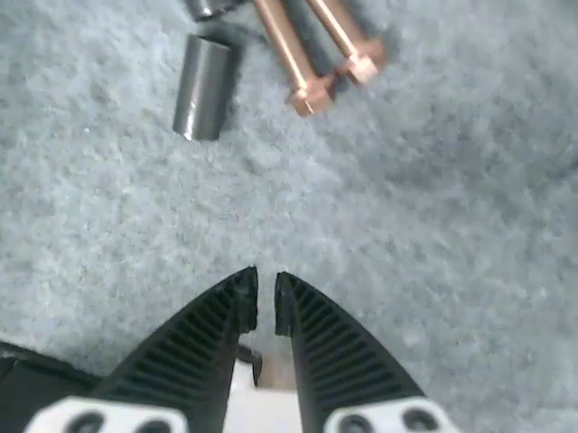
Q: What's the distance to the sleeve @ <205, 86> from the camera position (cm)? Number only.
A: 14.2
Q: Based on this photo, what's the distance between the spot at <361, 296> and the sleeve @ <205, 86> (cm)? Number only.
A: 11.5
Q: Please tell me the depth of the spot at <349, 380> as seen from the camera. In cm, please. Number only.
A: 8.8
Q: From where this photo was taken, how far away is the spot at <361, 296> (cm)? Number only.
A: 19.2
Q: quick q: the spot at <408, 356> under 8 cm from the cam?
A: nope
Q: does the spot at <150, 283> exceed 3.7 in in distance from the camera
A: yep
